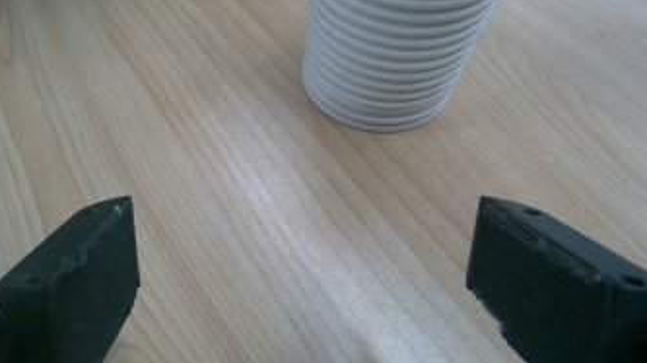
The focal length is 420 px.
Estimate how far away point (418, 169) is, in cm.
18.2
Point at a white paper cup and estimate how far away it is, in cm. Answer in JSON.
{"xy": [399, 12], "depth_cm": 14.3}
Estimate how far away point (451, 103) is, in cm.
20.2
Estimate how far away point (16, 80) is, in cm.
22.0
